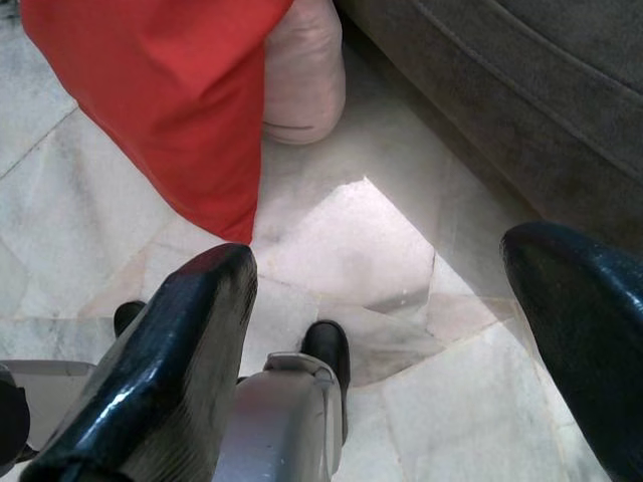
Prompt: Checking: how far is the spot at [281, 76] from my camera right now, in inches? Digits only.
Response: 15.0

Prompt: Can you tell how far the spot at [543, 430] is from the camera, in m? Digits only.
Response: 0.606

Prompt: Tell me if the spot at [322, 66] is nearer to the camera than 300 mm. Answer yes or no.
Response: no

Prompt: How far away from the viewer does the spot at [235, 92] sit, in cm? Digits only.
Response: 32.5

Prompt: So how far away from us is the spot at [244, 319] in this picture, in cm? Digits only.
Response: 9.4

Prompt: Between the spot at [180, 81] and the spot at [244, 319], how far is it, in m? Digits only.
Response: 0.273

